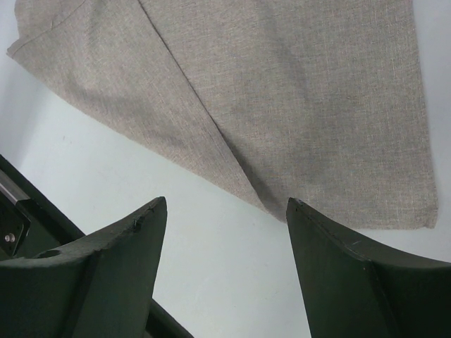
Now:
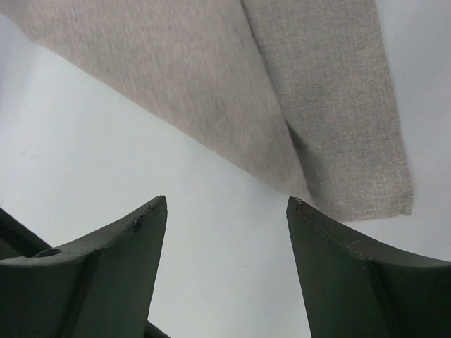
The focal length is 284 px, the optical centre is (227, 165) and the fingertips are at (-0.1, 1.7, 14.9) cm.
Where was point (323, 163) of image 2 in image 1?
[350, 171]
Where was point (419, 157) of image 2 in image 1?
[447, 173]
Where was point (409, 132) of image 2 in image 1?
[438, 149]
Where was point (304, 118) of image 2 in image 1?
[335, 126]
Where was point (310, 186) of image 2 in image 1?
[335, 191]
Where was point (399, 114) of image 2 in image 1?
[429, 130]
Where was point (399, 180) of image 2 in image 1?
[425, 193]
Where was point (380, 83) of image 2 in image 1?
[413, 99]
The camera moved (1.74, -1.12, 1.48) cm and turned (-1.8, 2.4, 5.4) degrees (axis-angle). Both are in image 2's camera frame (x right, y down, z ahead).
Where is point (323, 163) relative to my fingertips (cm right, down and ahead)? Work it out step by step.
In image 1: (350, 171)
Lens distortion: small
Corrected for the turn = (350, 171) rotated by (1.8, -2.4, -5.4) degrees = (336, 151)
Parallax in x = 336 − 323 = 13 px
Pixels from centre = 336 − 227 = 109 px
Depth = (focal length × move right − pixels from centre × move ahead) / parallax = (284 × 1.74 − 109 × 1.48) / 13 = (494.16 − 161.32) / 13 = 332.84 / 13 = 25.6 cm
Right of the camera = (x − centre x) × depth / focal length = (323 − 227) × 25.6 / 284 = 8.7 cm
Down from the camera = (y − centre y) × depth / focal length = (163 − 165) × 25.6 / 284 = -0.2 cm
Offset = (right, down, depth) − fingertips = (8.7, -0.2, 25.6) − (-0.1, 1.7, 14.9) = (8.8, -1.9, 10.7) cm
Is that point where the fingertips would close? no
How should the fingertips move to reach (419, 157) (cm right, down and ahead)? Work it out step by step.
In image 1: (447, 173)
Lens distortion: small
Corrected for the turn = (447, 173) rotated by (1.8, -2.4, -5.4) degrees = (428, 144)
Parallax in y = 144 − 157 = -13 px
Pixels from centre = 144 − 165 = -21 px
Depth = (focal length × move down − pixels from centre × move ahead) / parallax = (284 × (-1.12) − (-21) × 1.48) / (-13) = (-318.08 − (-31.08)) / (-13) = -287 / (-13) = 22.1 cm
Right of the camera = (x − centre x) × depth / focal length = (419 − 227) × 22.1 / 284 = 14.9 cm
Down from the camera = (y − centre y) × depth / focal length = (157 − 165) × 22.1 / 284 = -0.6 cm
Offset = (right, down, depth) − fingertips = (14.9, -0.6, 22.1) − (-0.1, 1.7, 14.9) = (15.0, -2.3, 7.2) cm
Is that point where the fingertips would close? no
